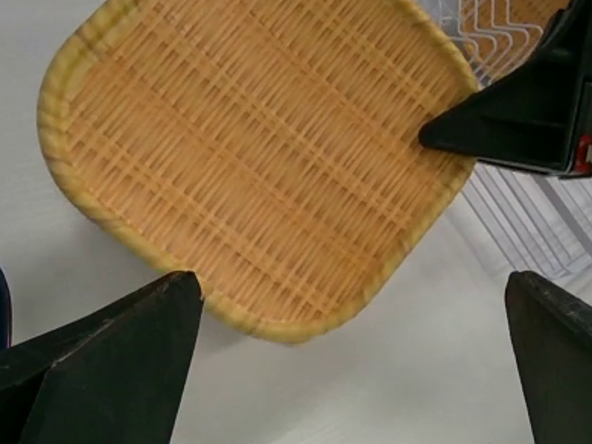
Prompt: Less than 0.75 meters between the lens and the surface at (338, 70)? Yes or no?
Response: Yes.

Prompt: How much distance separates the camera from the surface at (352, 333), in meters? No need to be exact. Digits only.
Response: 0.45

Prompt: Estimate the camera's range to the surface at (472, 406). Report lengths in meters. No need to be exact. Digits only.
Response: 0.45

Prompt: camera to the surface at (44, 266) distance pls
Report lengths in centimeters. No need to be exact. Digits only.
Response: 40

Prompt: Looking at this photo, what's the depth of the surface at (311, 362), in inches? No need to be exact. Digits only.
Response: 17

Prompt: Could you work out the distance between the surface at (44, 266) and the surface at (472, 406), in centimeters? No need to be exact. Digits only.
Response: 32

